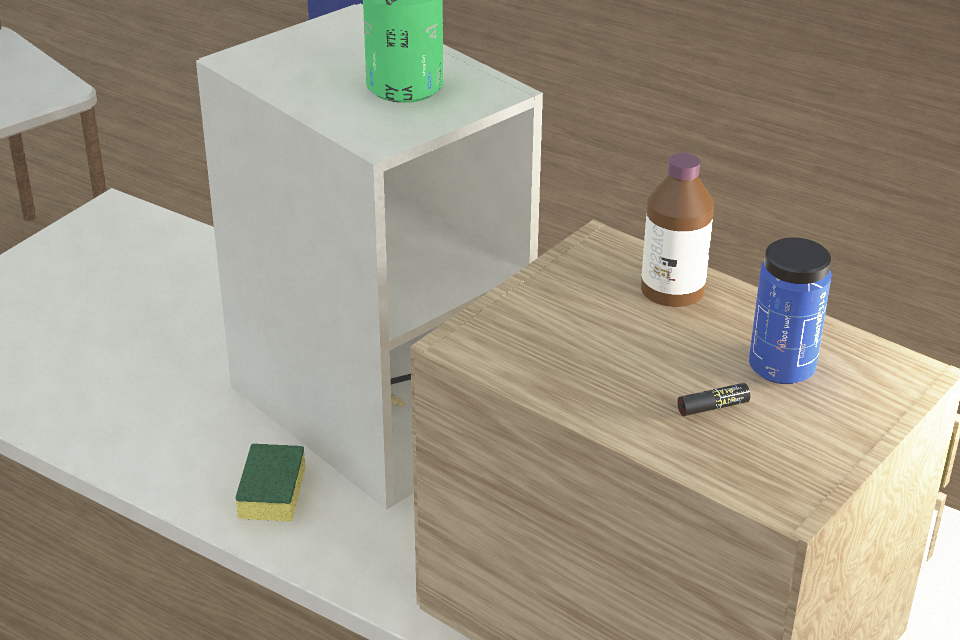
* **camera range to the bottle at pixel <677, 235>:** 5 ft
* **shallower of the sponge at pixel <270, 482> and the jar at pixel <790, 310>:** the jar
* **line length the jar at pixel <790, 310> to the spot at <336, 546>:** 2 ft
